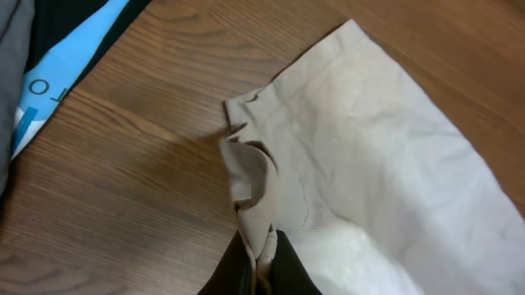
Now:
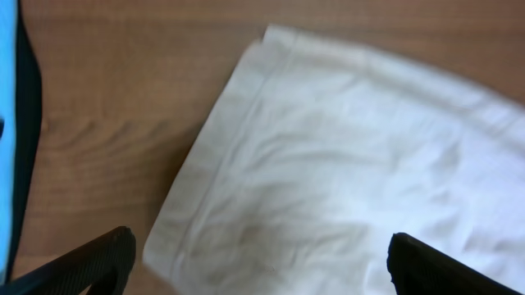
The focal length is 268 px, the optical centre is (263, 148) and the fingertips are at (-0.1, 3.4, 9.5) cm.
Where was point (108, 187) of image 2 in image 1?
[183, 69]
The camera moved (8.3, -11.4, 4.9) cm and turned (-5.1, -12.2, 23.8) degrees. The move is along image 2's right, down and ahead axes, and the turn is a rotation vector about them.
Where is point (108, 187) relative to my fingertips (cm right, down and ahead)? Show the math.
In image 1: (183, 69)
Lens distortion: small
With the camera's turn undone = (183, 69) rotated by (5.1, 12.2, -23.8) degrees = (211, 75)
Parallax in y = 75 - 187 = -112 px
Pixels from centre = 75 - 148 = -73 px
Depth = (focal length * move down - pixels from centre * move ahead) / parallax = (268 * (-11.4) - (-73) * 4.9) / (-112) = (-3055.2 - (-357.7)) / (-112) = -2697.5 / (-112) = 24.1 cm
Right of the camera: about -14.1 cm
Down from the camera: about 3.5 cm
Offset = (right, down, depth) - fingertips = (-14.1, 3.5, 24.1) - (-0.1, 3.4, 9.5) = (-14.0, 0.1, 14.6) cm
Would the fingertips close on that exact spot? no
